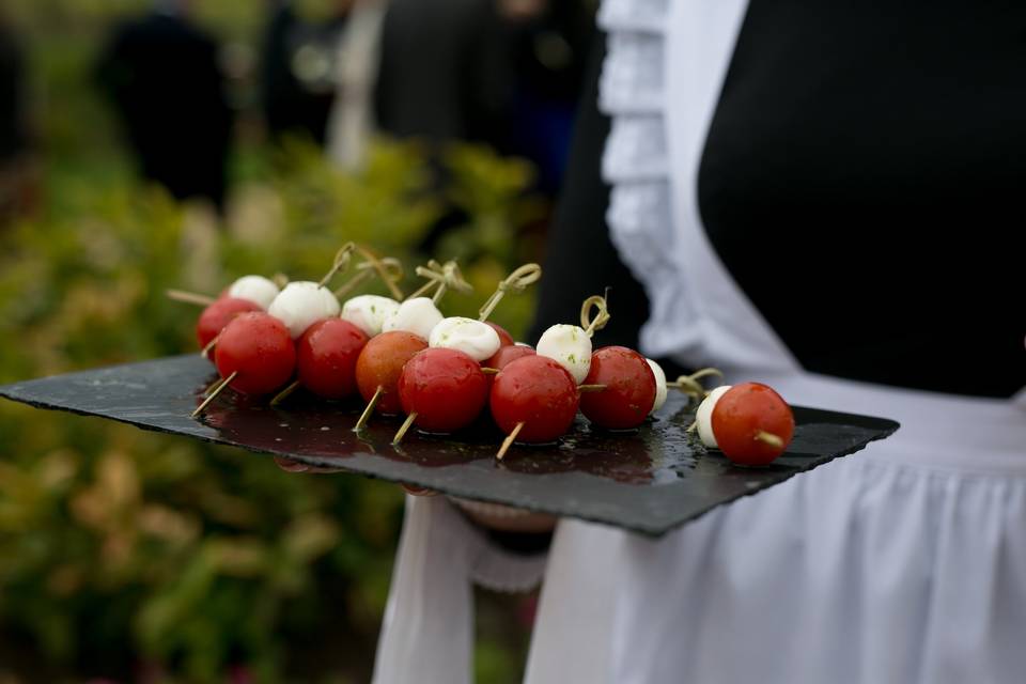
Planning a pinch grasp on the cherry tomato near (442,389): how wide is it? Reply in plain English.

Something like 1.1 inches.

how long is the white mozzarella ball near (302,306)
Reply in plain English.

Looks like 1.0 inches.

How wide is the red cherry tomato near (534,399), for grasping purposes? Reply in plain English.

Maybe 1.1 inches.

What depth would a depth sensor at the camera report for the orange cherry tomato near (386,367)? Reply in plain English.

Maybe 22.8 inches.

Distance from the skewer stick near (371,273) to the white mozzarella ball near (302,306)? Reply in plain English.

About 1.9 inches.

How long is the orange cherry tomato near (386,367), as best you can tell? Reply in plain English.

Maybe 1.1 inches.

